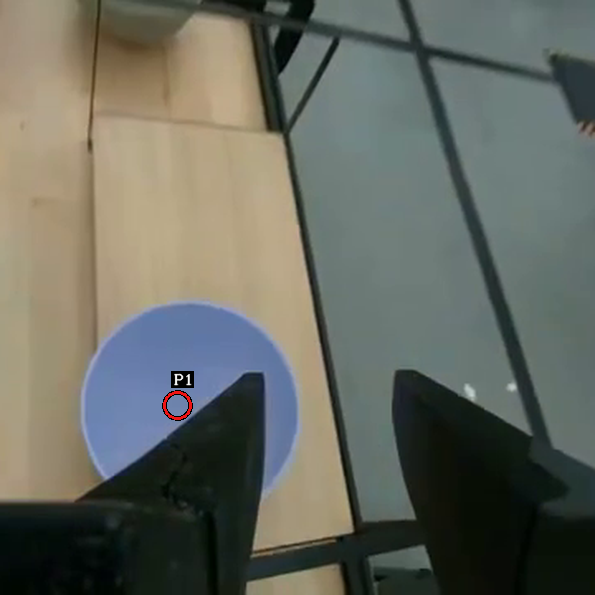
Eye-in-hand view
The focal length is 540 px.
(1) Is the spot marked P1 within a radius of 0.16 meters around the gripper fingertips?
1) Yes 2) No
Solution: 2
